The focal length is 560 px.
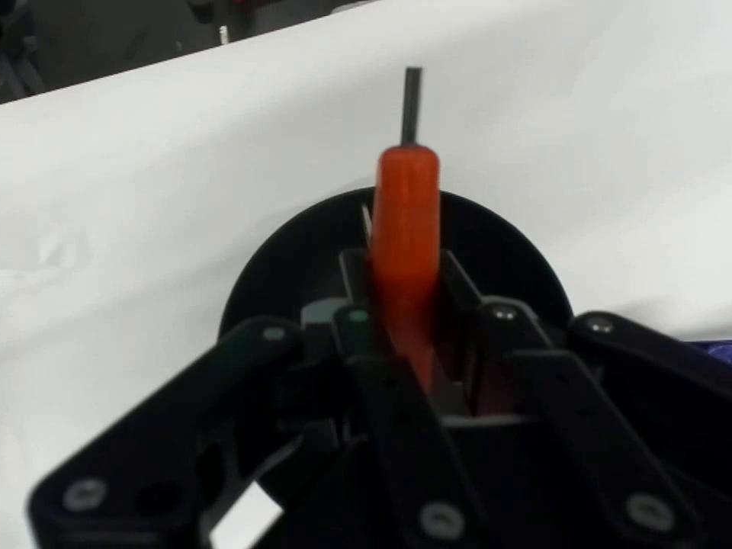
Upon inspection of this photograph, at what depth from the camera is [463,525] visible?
6.7 cm

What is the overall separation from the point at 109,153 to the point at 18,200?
73mm

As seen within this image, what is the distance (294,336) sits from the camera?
117 millimetres

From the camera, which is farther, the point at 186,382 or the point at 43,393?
the point at 43,393

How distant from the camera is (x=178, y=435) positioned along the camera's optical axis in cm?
8.7

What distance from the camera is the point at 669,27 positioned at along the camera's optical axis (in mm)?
381

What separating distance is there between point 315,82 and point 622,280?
0.237m

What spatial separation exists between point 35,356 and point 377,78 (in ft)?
0.995

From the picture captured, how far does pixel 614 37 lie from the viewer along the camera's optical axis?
38.2 cm

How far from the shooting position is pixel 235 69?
0.393 meters

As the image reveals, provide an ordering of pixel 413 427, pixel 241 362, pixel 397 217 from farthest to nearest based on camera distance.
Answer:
pixel 397 217
pixel 241 362
pixel 413 427

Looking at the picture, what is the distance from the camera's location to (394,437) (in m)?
0.082

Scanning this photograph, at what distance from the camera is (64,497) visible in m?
0.074

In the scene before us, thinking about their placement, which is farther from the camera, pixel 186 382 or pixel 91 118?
pixel 91 118

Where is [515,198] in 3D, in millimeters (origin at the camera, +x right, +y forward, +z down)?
(95, 367, -49)

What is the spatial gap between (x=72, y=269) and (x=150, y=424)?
336 mm

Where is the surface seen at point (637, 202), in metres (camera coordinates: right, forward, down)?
(0.167, 0.361, -0.045)

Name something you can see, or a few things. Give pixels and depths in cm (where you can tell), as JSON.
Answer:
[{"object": "handle", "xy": [408, 205], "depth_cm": 14.9}, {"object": "bowl", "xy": [295, 252]}]
